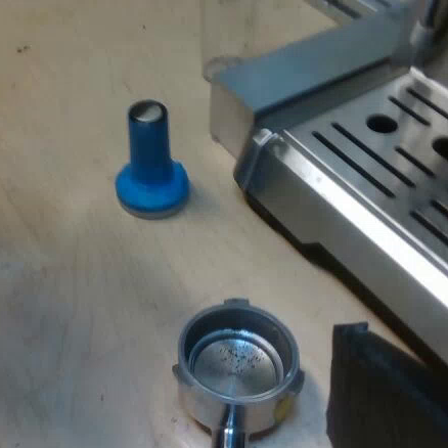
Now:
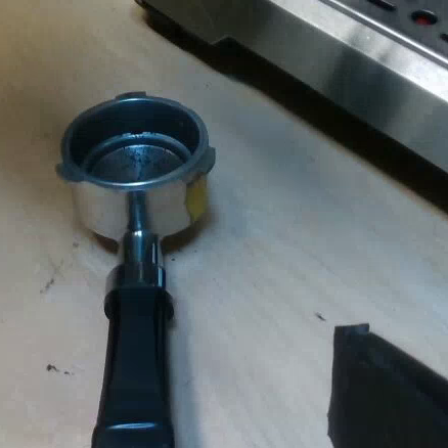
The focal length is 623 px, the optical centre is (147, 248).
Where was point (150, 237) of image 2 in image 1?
[240, 436]
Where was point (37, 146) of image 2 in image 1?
[147, 317]
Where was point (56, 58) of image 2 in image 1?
[168, 230]
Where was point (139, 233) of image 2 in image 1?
[231, 431]
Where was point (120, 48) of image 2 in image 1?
[222, 225]
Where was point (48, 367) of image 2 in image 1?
out of view
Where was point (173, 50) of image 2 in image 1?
[268, 233]
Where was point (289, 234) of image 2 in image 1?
hidden
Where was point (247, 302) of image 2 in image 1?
out of view
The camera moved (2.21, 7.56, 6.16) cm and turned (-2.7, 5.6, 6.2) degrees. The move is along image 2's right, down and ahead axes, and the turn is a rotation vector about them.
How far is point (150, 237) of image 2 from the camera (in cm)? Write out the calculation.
In image 1: (240, 436)
Lens distortion: small
Without the rotation = (240, 436) rotated by (2.7, -5.6, -6.2) degrees = (195, 395)
Disparity in y = 395 - 237 = 158 px
Pixels from centre = 395 - 248 = 147 px
Depth = (focal length * move down - pixels from centre * move ahead) / disparity = (623 * 7.56 - 147 * 6.16) / 158 = (4709.88 - 905.52) / 158 = 3804.36 / 158 = 24.1 cm
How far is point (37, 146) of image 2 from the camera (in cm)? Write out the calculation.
In image 1: (147, 317)
Lens distortion: small
Without the rotation = (147, 317) rotated by (2.7, -5.6, -6.2) degrees = (92, 291)
Disparity in y = 291 - 146 = 145 px
Pixels from centre = 291 - 248 = 43 px
Depth = (focal length * move down - pixels from centre * move ahead) / disparity = (623 * 7.56 - 43 * 6.16) / 145 = (4709.88 - 264.88) / 145 = 4445 / 145 = 30.7 cm
